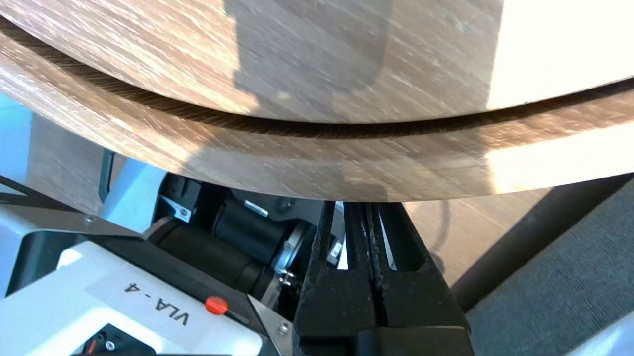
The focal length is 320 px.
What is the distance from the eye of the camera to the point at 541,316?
51.7cm

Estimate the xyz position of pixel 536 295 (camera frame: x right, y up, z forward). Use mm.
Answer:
(384, -207, 551)

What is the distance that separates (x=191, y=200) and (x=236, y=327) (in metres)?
0.430

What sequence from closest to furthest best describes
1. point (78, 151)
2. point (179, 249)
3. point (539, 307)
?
point (179, 249), point (539, 307), point (78, 151)

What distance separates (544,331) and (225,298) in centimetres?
49.8

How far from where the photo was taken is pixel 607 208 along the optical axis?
0.519 m

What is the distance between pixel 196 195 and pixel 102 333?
42.4 centimetres

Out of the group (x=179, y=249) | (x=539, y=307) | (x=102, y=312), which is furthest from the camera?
(x=539, y=307)

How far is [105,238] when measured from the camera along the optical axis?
31.6cm

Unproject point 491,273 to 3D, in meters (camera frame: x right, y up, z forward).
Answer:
(0.416, -0.229, 0.756)

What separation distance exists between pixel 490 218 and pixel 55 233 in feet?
2.476

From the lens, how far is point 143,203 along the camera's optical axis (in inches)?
25.86

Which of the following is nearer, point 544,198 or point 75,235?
point 75,235

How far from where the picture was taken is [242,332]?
297mm

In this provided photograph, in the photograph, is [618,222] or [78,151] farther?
[78,151]

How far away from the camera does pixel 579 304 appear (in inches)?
18.38

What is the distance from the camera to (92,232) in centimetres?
30.9

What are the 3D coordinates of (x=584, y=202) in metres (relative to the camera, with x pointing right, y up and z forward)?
(0.546, -0.050, 0.643)

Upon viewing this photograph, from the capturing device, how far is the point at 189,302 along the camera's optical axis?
0.302m

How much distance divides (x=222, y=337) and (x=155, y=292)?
0.248 ft

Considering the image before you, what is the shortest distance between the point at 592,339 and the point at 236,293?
0.466 m

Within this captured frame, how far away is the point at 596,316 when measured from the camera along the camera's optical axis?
0.433 m

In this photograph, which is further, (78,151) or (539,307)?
(78,151)
